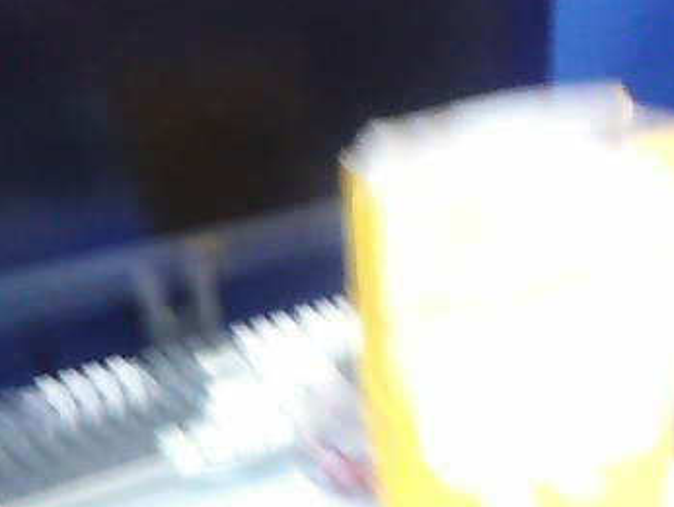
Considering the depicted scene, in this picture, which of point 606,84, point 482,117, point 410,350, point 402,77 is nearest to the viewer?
point 410,350

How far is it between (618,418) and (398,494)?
0.121m

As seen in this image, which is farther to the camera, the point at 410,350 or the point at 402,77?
the point at 402,77

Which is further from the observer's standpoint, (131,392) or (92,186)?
(131,392)

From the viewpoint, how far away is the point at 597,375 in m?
0.449

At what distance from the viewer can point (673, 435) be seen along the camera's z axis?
48.1 cm

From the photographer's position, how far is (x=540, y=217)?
415 millimetres

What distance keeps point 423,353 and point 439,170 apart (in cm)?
9.2

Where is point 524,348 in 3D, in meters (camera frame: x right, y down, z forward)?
(0.093, 0.047, 0.438)

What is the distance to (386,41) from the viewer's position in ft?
2.159

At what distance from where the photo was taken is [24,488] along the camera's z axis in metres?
0.588

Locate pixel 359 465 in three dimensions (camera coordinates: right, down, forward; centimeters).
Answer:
(1.6, 14.8, 61.0)

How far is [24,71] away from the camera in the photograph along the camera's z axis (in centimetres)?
54.5

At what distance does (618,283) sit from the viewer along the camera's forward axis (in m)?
0.432

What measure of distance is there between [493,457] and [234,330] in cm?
34.6

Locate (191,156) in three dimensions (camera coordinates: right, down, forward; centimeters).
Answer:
(-10.0, -6.6, 61.1)

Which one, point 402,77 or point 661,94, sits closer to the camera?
point 402,77

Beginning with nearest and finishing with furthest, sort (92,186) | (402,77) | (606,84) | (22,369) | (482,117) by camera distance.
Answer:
(482,117)
(92,186)
(402,77)
(22,369)
(606,84)

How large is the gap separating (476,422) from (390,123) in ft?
0.969

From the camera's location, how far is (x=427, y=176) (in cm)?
40.3

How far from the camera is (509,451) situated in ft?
1.509

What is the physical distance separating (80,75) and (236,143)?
0.379ft

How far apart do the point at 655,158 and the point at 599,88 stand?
540 mm
